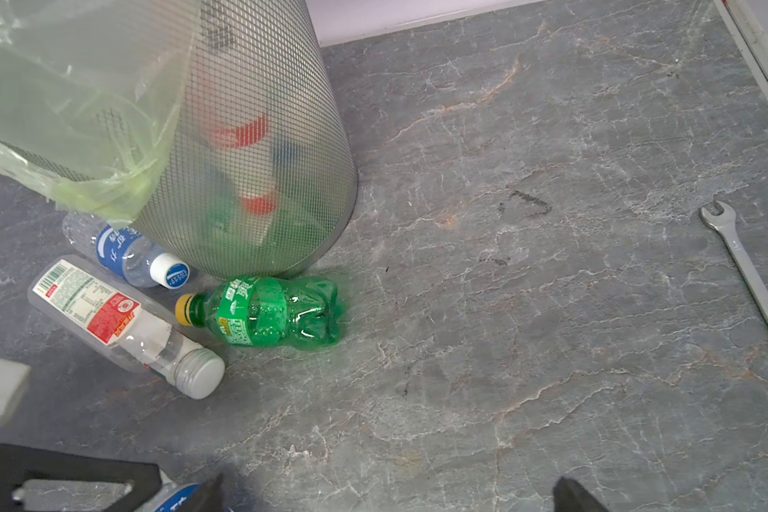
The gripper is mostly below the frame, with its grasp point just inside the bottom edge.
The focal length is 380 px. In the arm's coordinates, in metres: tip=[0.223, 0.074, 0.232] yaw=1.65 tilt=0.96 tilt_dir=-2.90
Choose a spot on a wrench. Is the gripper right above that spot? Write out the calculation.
Wrench: pixel (722, 223)
Spot straight below the gripper: (457, 501)
Gap right in the picture ~ 0.240 m
Gap up in the picture ~ 0.201 m
Picture right, in the arm's axes = (cos(yaw), sin(yaw)) = (cos(1.65), sin(1.65)) = (-0.079, 0.997)
Picture up, in the arm's axes = (-sin(yaw), cos(yaw)) = (-0.997, -0.079)
Move = gap right * picture right + gap up * picture up = 0.240 * (-0.079, 0.997) + 0.201 * (-0.997, -0.079) = (-0.219, 0.223) m
Target = tip + move = (0.223, 0.074) + (-0.219, 0.223) = (0.004, 0.297) m
Distance to move = sqrt((-0.219)**2 + 0.223**2) = 0.313 m
Lined up (within 0.02 m)? 0.313 >= 0.02, so no
